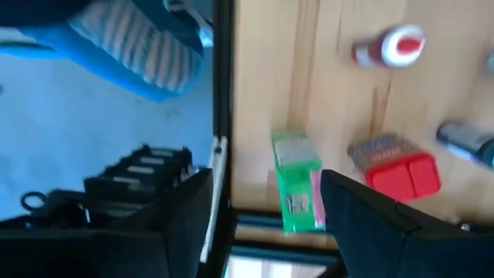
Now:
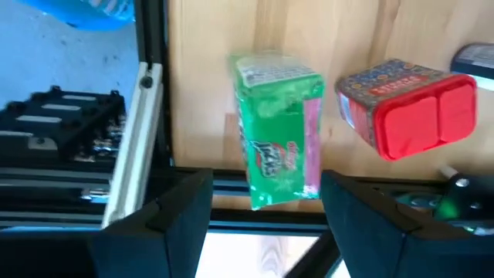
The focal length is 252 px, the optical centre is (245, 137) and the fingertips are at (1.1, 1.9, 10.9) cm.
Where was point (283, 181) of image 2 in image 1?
[301, 216]
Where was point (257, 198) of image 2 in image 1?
[287, 227]
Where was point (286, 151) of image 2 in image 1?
[302, 200]
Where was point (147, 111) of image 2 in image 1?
[218, 169]
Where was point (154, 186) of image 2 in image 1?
[219, 221]
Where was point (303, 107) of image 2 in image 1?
[310, 176]
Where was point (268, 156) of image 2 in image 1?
[292, 202]
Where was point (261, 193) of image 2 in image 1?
[289, 223]
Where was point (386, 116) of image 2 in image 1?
[373, 178]
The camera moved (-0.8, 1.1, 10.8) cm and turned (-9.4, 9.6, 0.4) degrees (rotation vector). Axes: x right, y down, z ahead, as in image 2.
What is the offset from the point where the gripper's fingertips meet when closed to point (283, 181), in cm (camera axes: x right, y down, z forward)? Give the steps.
Match in image 1: (301, 216)
Lens distortion: small
Corrected for the turn = (301, 216) rotated by (9.4, -9.6, -0.4) degrees = (257, 171)
Shift in x = 257 - 283 = -26 px
Pixels from centre = 257 - 245 = 12 px
Depth = (focal length · move right - pixels from centre · move ahead) / shift = (252 · (-0.8) - 12 · 10.8) / (-26) = (-201.6 - 129.6) / (-26) = -331.2 / (-26) = 12.7 cm
Right of the camera = (x - centre x) · depth / focal length = (283 - 245) · 12.7 / 252 = 1.9 cm
Down from the camera = (y - centre y) · depth / focal length = (181 - 137) · 12.7 / 252 = 2.2 cm
Offset = (right, down, depth) - fingertips = (1.9, 2.2, 12.7) - (1.1, 1.9, 10.9) = (0.8, 0.3, 1.8) cm
If I closed now, would that point be between the fingertips? no
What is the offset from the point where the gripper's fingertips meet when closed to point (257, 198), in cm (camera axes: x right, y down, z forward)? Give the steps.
Match in image 1: (287, 227)
Lens distortion: small
Corrected for the turn = (287, 227) rotated by (9.4, -9.6, -0.4) degrees = (244, 182)
Shift in y = 182 - 198 = -16 px
Pixels from centre = 182 - 137 = 45 px
Depth = (focal length · move down - pixels from centre · move ahead) / shift = (252 · 1.1 - 45 · 10.8) / (-16) = (277.2 - 486) / (-16) = -208.8 / (-16) = 13.1 cm
Right of the camera = (x - centre x) · depth / focal length = (257 - 245) · 13.1 / 252 = 0.6 cm
Down from the camera = (y - centre y) · depth / focal length = (198 - 137) · 13.1 / 252 = 3.2 cm
Offset = (right, down, depth) - fingertips = (0.6, 3.2, 13.1) - (1.1, 1.9, 10.9) = (-0.5, 1.3, 2.2) cm
If I closed now, would that point be between the fingertips? no
